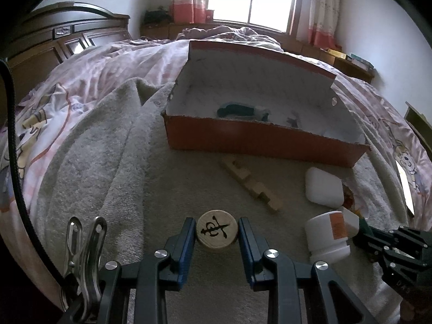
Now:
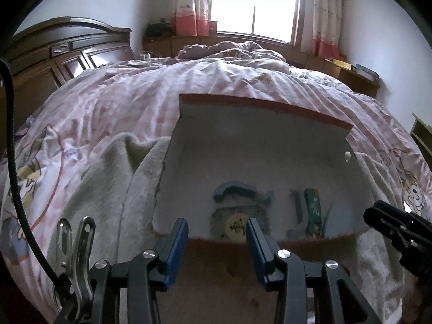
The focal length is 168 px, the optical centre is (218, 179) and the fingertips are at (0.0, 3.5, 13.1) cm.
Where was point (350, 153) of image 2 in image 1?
[336, 98]
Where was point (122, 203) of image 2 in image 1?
[131, 120]
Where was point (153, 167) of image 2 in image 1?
[161, 99]
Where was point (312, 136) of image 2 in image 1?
[301, 82]
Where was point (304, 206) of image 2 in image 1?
[300, 127]
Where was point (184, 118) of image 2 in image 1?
[192, 61]
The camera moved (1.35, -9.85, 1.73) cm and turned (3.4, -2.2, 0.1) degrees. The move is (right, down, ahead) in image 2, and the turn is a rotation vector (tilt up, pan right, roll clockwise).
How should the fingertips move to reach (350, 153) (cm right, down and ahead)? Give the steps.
In image 1: (336, 98)
Lens distortion: too large to triangulate
Estimated depth ≈ 21.7 cm
Right of the camera ≈ 22.6 cm
Down from the camera ≈ -4.5 cm
From the fingertips = (right, down, depth) - fingertips = (22.6, -4.5, 21.7) - (0.0, 3.5, 13.1) = (22.6, -8.0, 8.6) cm
Is that point where the fingertips would close? no
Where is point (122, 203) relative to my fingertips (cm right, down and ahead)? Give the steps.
In image 1: (131, 120)
Lens distortion: too large to triangulate
Estimated depth ≈ 18.7 cm
Right of the camera ≈ -12.2 cm
Down from the camera ≈ 3.0 cm
From the fingertips = (right, down, depth) - fingertips = (-12.2, 3.0, 18.7) - (0.0, 3.5, 13.1) = (-12.2, -0.5, 5.6) cm
Is that point where the fingertips would close? no
